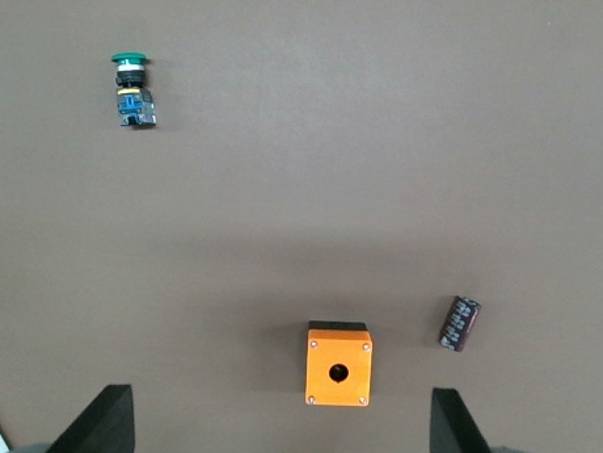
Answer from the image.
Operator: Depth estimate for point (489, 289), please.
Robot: 0.617 m.
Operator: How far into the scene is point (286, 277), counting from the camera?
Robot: 0.619 m.
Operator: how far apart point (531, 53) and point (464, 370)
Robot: 0.392 m.
